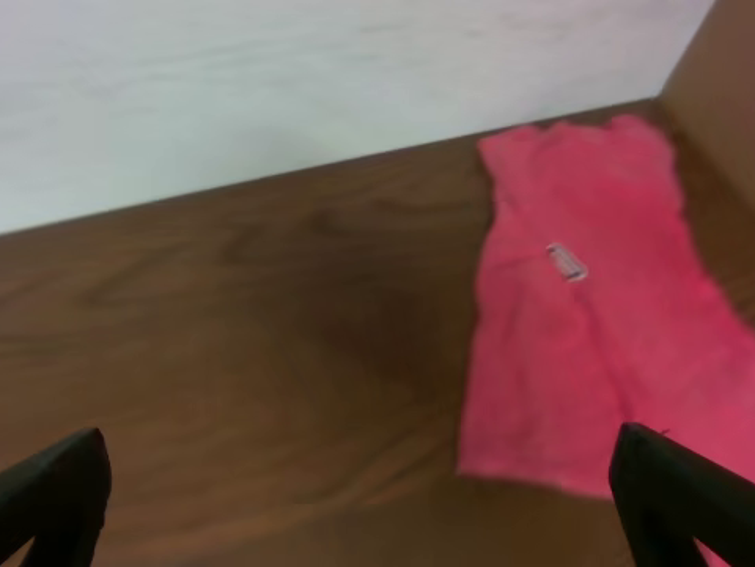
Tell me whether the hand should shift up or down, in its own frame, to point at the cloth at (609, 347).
down
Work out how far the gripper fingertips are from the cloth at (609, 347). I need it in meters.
0.423 m
